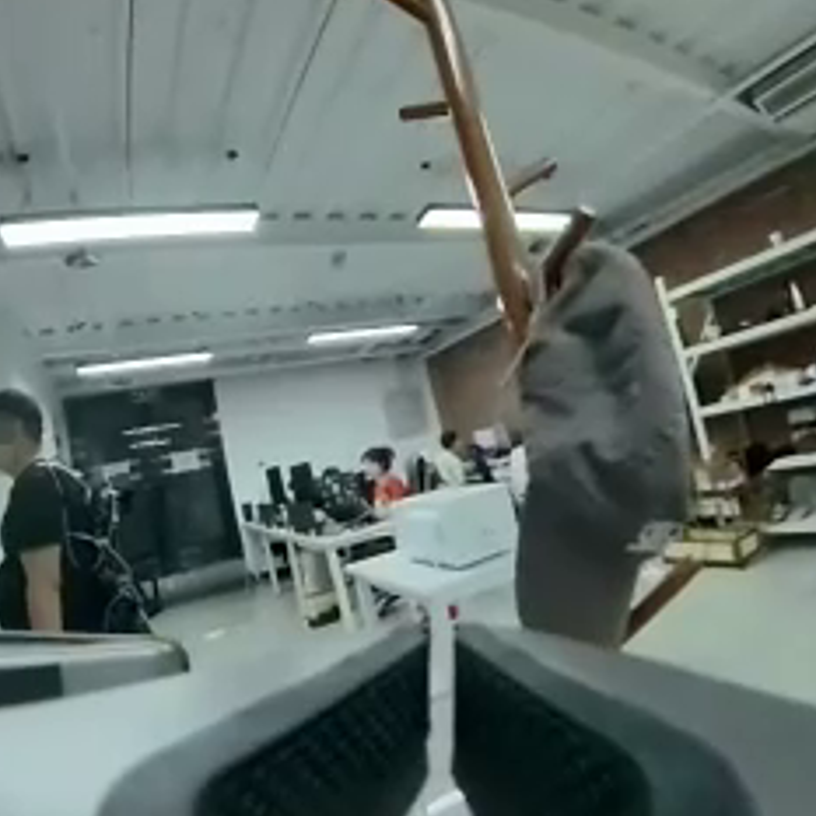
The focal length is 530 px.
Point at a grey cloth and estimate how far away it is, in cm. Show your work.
Location: (607, 411)
Edge pixels: (525, 443), (683, 446)
Size in pixels = √((683 − 525)² + (446 − 443)²) = 158 px
Physical size ≈ 9.3 cm
Depth = focal length × physical size ÷ size in pixels = 530 × 9.3 ÷ 158 = 31.2 cm
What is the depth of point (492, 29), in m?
2.04
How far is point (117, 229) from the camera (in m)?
2.05
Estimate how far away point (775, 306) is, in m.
3.03
